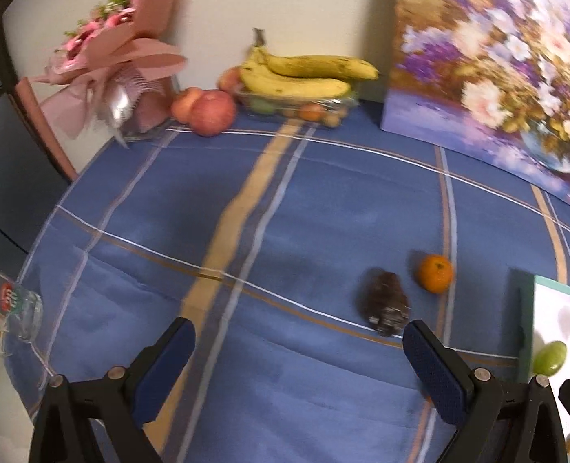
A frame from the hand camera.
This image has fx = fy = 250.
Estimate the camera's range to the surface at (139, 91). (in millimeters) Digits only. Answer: 278
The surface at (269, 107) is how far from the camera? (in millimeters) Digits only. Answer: 359
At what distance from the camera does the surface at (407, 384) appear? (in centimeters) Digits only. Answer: 16.1
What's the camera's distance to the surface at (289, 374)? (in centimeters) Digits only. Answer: 17.9
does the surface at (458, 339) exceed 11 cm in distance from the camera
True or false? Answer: true
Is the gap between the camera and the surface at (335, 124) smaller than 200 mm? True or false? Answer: false
